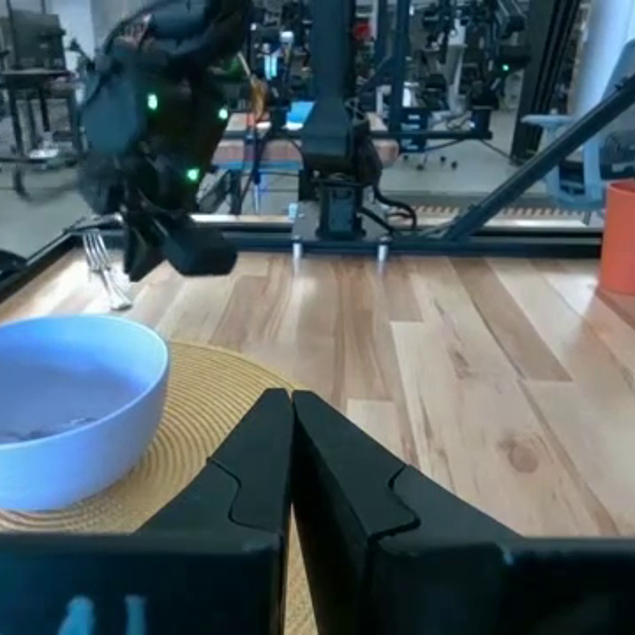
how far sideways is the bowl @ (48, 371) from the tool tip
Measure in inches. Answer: 6.1 left
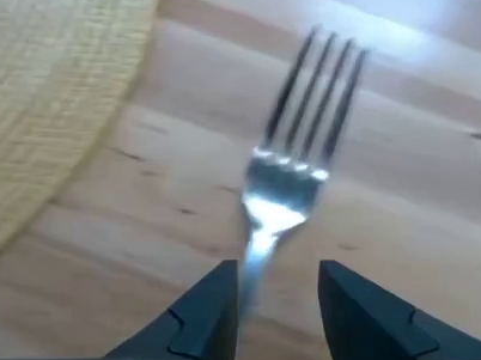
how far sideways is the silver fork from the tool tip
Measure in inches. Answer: 0.2 right
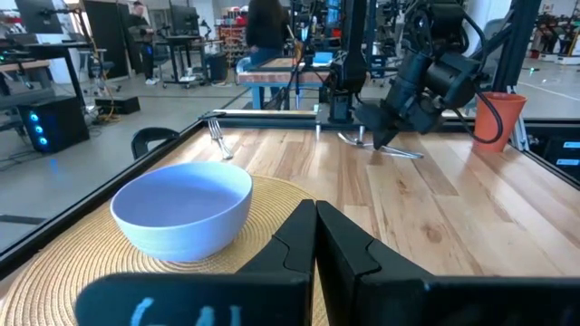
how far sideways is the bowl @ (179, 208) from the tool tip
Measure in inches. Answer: 6.4 left
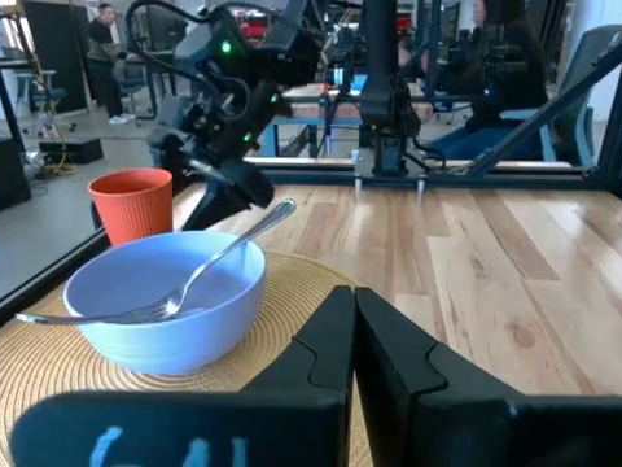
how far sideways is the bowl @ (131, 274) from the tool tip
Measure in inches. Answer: 7.4 left
